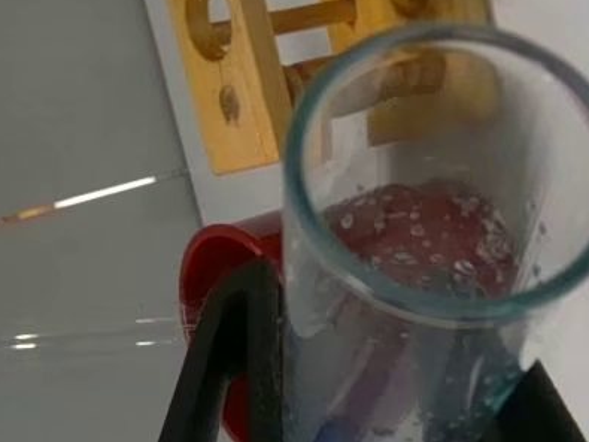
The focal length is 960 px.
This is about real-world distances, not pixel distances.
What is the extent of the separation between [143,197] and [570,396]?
24.2 centimetres

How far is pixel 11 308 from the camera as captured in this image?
0.44m

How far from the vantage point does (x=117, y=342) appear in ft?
1.55

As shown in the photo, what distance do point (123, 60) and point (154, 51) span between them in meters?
0.02

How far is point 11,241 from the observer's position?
44.5 cm

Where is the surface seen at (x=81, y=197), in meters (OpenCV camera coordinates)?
(-0.103, -0.010, 0.466)

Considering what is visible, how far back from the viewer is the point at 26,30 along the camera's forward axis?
45.2cm

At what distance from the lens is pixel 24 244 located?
0.45 meters

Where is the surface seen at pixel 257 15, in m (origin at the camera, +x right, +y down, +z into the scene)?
(-0.010, -0.052, 0.257)

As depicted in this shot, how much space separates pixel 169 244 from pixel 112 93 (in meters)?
0.08

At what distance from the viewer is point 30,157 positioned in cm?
45.2

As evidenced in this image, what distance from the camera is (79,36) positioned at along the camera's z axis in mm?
467

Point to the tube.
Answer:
[434, 245]

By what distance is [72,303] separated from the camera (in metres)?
0.46
